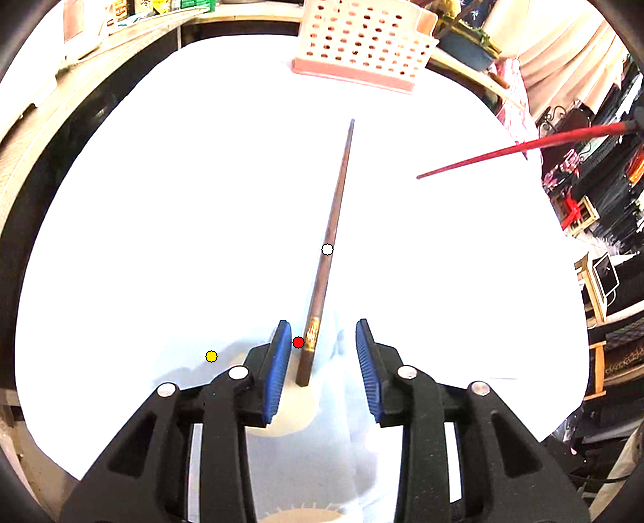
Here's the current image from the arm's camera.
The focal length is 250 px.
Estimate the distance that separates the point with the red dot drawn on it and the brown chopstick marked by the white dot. around 6.1 cm
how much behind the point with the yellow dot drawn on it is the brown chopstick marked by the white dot around 3.9 cm
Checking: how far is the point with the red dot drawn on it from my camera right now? around 13.3 cm
